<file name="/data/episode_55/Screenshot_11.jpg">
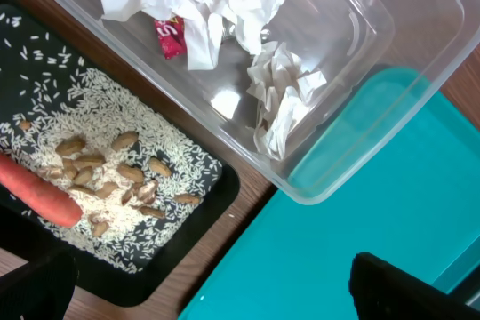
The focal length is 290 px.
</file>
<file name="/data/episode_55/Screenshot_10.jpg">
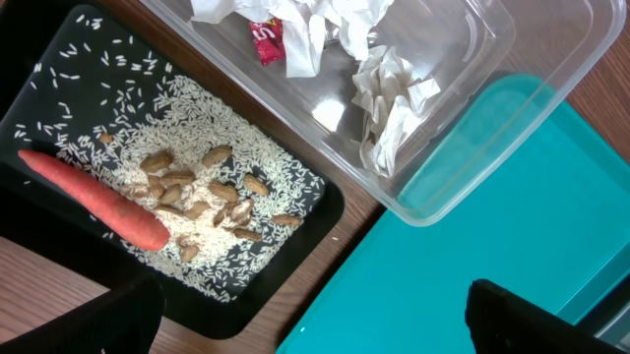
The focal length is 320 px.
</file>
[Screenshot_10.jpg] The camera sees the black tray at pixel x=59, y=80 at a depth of 25 centimetres.
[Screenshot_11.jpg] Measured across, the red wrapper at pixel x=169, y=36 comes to 2 centimetres.
